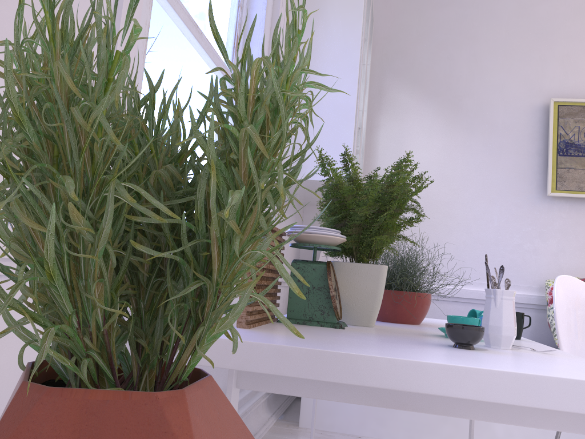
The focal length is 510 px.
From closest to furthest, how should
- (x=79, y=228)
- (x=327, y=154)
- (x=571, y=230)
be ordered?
(x=79, y=228)
(x=327, y=154)
(x=571, y=230)

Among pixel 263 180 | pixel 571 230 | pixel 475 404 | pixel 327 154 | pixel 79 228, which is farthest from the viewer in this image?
pixel 571 230

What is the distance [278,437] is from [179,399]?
7.67 ft

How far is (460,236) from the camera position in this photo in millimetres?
3270

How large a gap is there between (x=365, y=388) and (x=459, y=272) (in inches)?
99.3

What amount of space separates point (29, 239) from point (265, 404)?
8.50 feet

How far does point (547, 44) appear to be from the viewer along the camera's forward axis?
3336mm

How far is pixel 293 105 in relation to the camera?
282mm

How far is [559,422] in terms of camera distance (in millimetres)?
840

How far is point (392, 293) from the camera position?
1.67 meters

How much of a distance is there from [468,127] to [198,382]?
3.40 metres

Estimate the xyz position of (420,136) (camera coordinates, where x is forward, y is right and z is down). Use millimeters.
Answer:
(3405, 858, -555)

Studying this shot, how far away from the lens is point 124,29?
216 mm

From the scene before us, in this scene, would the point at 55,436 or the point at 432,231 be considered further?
the point at 432,231

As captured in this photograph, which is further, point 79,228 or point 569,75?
point 569,75

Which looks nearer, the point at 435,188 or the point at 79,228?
the point at 79,228

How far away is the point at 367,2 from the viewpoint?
2.73 metres

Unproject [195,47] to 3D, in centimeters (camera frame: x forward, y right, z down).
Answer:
(188, -36, -64)

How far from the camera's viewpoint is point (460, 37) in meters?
3.45

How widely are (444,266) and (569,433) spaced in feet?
3.89

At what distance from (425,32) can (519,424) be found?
316 cm

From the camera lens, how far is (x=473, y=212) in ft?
10.7

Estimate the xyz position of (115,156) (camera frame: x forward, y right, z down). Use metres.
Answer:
(0.27, -0.10, -0.03)
